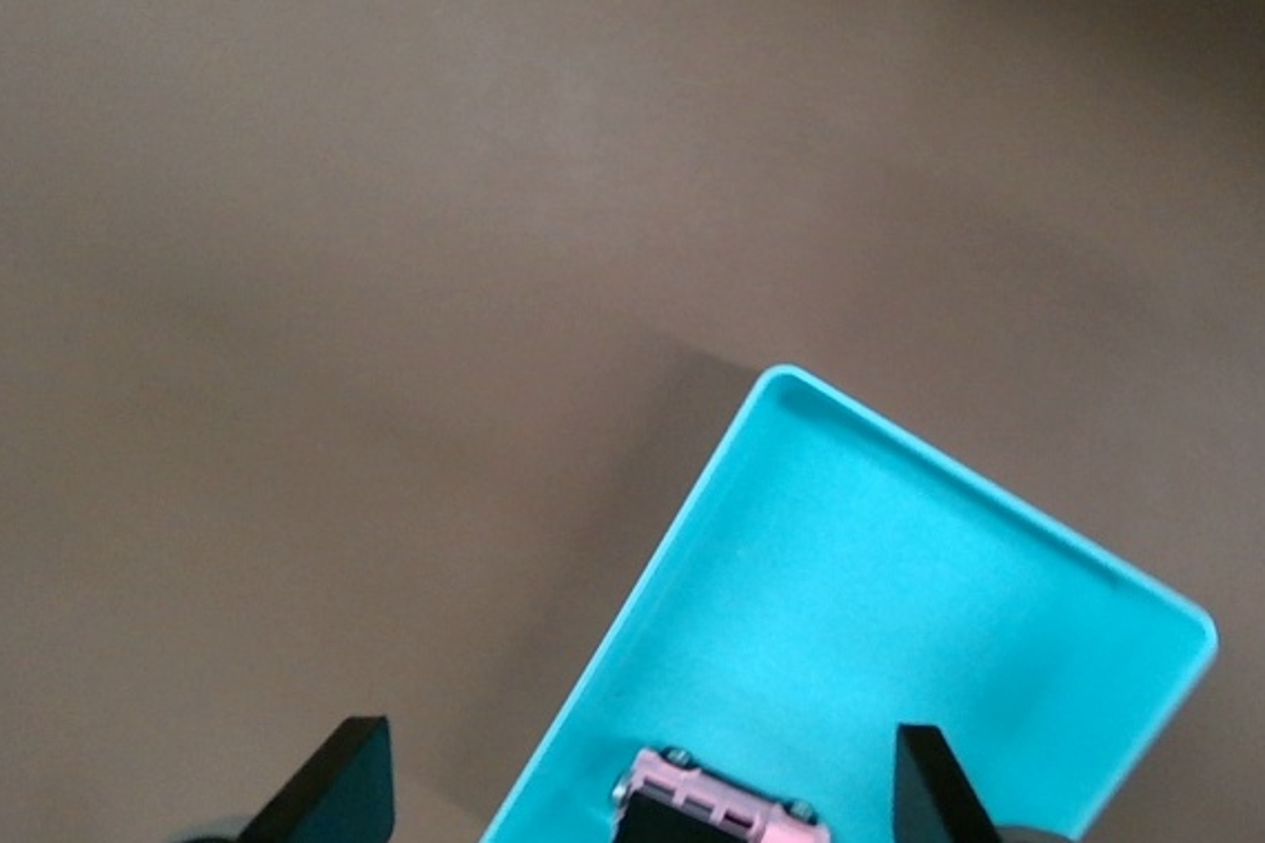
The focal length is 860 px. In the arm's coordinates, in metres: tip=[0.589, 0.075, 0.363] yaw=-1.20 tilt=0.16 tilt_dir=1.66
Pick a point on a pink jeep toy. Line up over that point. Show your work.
Pink jeep toy: at (697, 826)
Spot straight below the gripper: (768, 493)
Offset right in the picture ~ -0.038 m
Offset up in the picture ~ -0.184 m
Picture right, in the arm's axes = (cos(yaw), sin(yaw)) = (cos(-1.20), sin(-1.20)) = (0.362, -0.932)
Picture up, in the arm's axes = (-sin(yaw), cos(yaw)) = (0.932, 0.362)
Move = offset right * picture right + offset up * picture up = -0.038 * (0.362, -0.932) + (-0.184) * (0.932, 0.362) = (-0.185, -0.031) m
New position = tip + move = (0.589, 0.075) + (-0.185, -0.031) = (0.404, 0.044) m
Distance to move = sqrt((-0.185)**2 + (-0.031)**2) = 0.188 m
Lined up before moving (within 0.02 m)? 0.188 >= 0.02, so no
